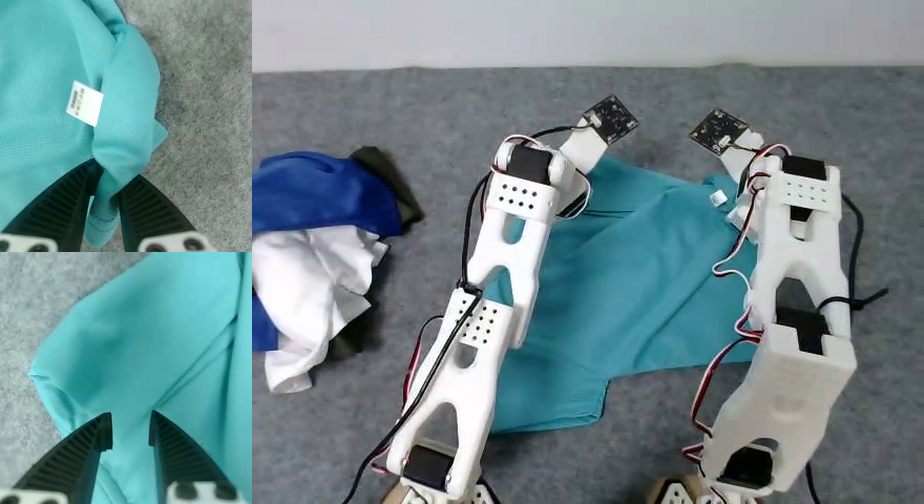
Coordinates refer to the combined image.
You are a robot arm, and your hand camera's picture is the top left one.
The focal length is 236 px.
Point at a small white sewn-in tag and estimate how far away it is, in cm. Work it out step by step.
Pixel: (84, 104)
Edges: (80, 120), (89, 87)
Size in the image = sqrt((89 - 80)**2 + (120 - 87)**2) = 34 px
Real size ~ 1.8 cm
Distance from the camera = focal length * real size / size in the image = 236 * 1.8 / 34 = 12.5 cm
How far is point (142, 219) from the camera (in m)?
0.090
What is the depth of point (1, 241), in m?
0.071
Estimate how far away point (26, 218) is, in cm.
8.5
